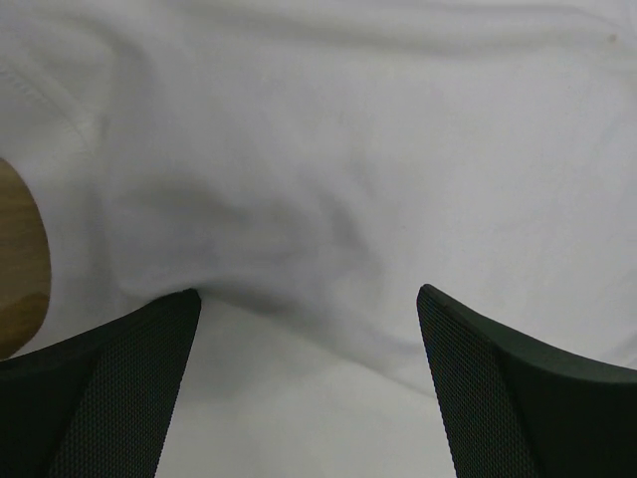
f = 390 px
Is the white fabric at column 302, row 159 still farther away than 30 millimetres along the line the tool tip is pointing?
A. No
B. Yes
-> B. Yes
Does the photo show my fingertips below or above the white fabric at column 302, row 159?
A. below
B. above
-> A. below
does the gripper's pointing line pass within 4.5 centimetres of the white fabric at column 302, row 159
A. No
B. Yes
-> B. Yes
